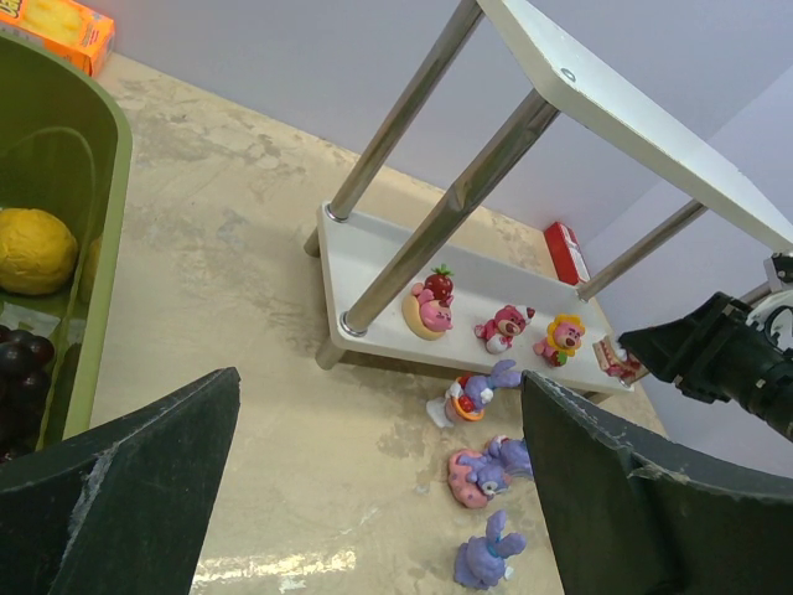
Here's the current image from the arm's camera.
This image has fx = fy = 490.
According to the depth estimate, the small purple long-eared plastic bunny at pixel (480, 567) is 420 millimeters from the camera.
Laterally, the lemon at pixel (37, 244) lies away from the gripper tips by 245 millimeters to the left.
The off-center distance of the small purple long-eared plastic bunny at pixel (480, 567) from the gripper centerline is 75 millimeters to the right.
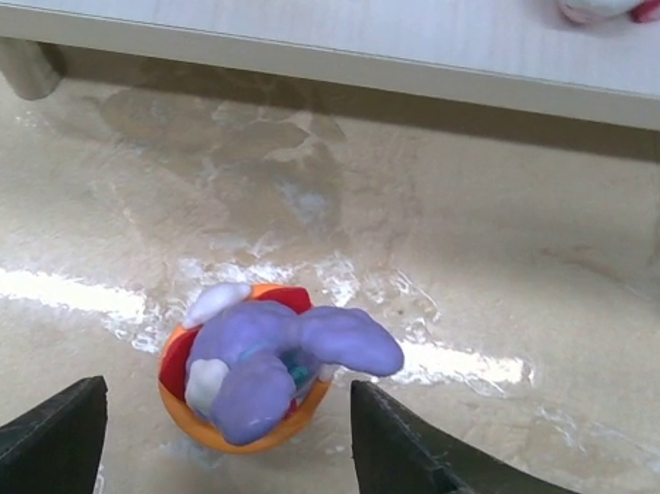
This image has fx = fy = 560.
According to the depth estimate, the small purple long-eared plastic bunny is 110 millimeters from the camera.
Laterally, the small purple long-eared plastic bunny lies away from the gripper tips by 8 millimeters to the right.
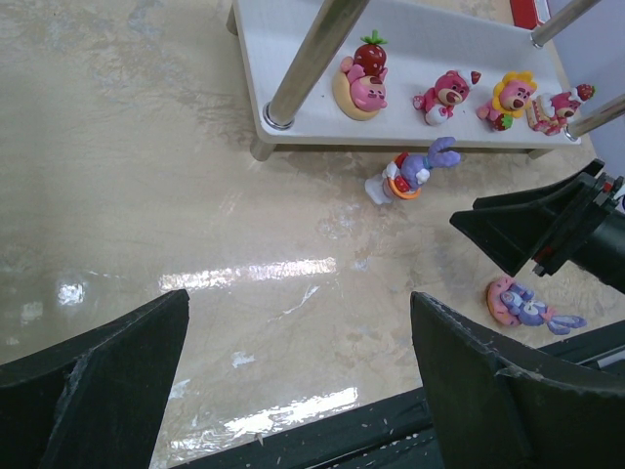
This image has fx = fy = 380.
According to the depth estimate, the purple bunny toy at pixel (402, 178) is 409 millimeters from the camera.
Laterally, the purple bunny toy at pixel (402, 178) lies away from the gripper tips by 100 millimeters to the right.
